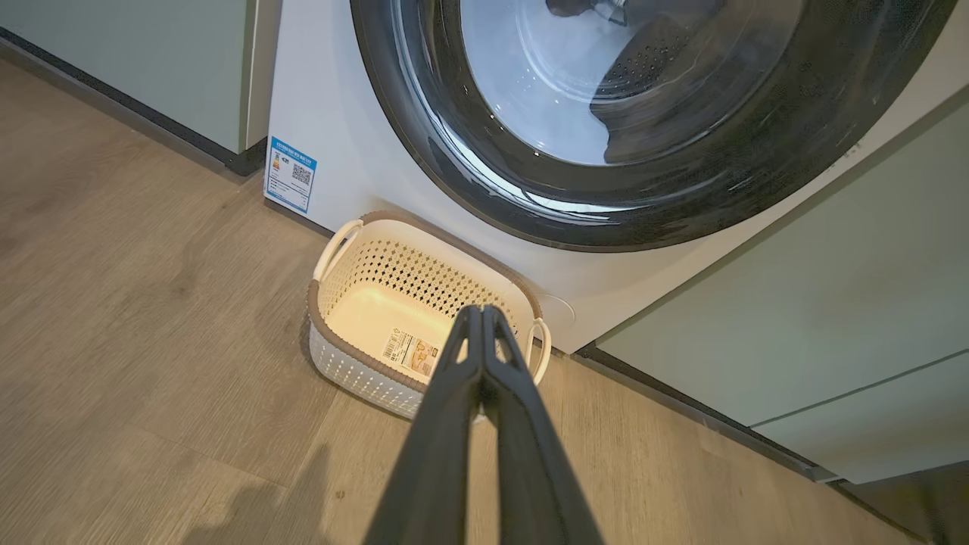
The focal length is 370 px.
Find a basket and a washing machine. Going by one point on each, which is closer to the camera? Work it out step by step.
Basket: at (398, 275), depth ≈ 58.6 cm
Washing machine: at (600, 133), depth ≈ 40.0 cm
Depths: 40.0 < 58.6
Closer to the camera: washing machine
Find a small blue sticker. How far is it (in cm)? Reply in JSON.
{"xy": [291, 165], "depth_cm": 52.6}
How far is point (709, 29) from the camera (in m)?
0.316
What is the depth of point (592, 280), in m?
0.542
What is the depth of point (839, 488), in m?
0.928
